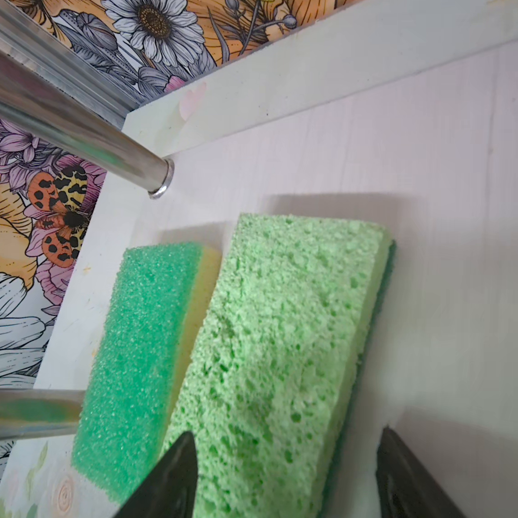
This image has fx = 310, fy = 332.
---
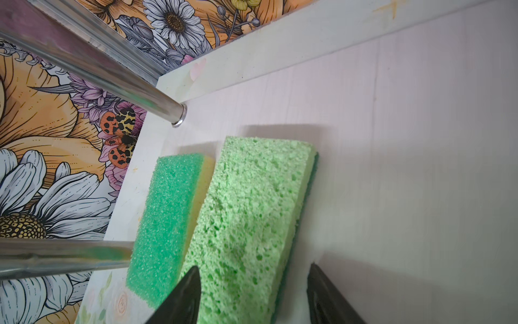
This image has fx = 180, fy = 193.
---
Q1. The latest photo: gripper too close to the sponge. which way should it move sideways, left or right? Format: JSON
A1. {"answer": "right"}

